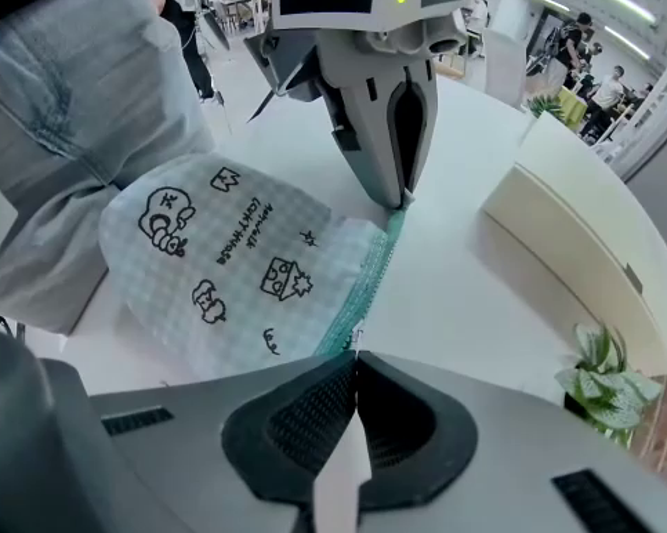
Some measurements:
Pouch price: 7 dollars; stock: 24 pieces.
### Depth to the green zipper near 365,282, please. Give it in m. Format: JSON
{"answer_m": 0.130}

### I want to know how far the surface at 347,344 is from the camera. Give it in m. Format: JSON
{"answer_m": 0.129}

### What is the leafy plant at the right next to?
The leafy plant is next to the cream-coloured box.

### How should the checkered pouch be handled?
Grip it gently by its edge and keep the soft fabric taut without pulling too hard.

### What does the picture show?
Two robot grippers are at the green-edged side of a checkered pouch with cartoon drawings, above a white table with a cream box and a leafy plant nearby.

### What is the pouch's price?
The pouch's price is 7 dollars.

